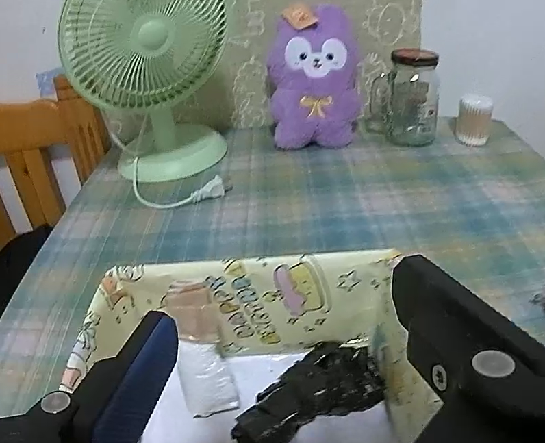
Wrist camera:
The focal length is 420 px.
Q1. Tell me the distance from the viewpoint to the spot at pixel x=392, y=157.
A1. Roughly 59.0 centimetres.

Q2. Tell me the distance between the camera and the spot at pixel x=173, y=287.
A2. Roughly 25.3 centimetres.

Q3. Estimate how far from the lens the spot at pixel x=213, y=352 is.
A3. The camera is 25.9 centimetres from the spot at pixel x=213, y=352.

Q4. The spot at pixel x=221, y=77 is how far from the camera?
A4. Estimated at 67.4 centimetres.

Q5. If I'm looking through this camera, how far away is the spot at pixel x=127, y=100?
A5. 48.4 centimetres from the camera.

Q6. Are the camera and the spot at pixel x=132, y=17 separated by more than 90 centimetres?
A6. No.

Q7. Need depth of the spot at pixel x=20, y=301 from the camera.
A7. Maybe 39.0 centimetres.

